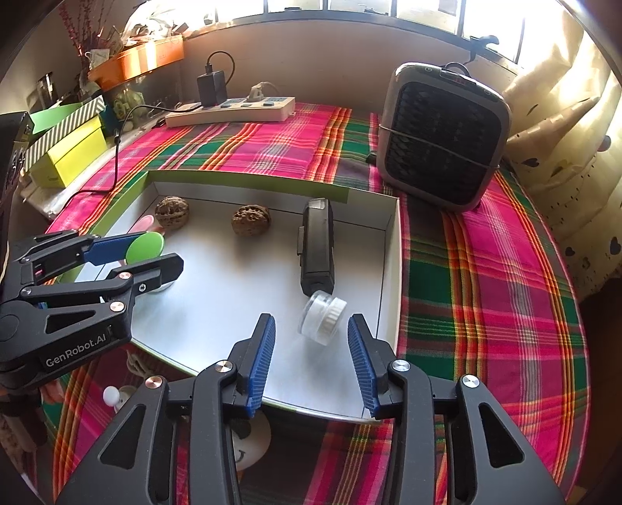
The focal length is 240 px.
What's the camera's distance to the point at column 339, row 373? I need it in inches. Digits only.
4.9

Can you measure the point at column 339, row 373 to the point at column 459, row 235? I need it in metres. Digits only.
0.165

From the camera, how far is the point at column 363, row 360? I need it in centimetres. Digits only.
8.6

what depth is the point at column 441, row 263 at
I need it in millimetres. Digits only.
174

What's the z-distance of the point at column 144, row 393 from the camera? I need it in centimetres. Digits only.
5.6

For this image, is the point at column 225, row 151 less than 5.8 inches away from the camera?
No.

